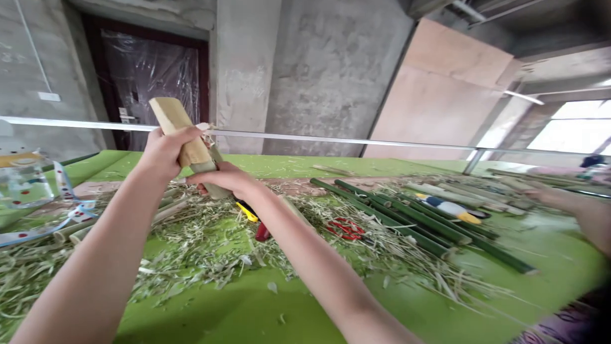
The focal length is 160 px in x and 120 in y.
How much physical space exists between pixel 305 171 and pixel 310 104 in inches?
74.39

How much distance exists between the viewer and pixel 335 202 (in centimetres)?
61.4

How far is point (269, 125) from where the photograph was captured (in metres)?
2.118

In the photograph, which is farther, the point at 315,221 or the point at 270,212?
the point at 315,221

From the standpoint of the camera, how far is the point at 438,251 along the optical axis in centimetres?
42.7

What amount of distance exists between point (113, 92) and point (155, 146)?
2.054 meters

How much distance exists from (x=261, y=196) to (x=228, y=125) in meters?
1.541

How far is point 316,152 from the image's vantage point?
295.9 centimetres

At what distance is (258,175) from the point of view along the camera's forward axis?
2.517 ft

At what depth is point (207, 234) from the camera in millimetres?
314

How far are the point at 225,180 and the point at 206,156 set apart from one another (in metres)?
0.056

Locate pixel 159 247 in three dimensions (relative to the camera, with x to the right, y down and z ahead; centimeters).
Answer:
(-27.8, 19.5, 25.3)

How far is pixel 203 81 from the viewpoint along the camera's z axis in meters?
1.476

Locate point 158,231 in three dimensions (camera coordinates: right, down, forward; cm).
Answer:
(-31.3, 17.4, 28.1)

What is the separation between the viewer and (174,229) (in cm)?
29.9

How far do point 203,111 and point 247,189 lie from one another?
1921 mm

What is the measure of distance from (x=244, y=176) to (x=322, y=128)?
107.20 inches

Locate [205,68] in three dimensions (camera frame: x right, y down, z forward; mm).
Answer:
(-1034, -1463, 1425)

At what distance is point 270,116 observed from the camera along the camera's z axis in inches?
79.77
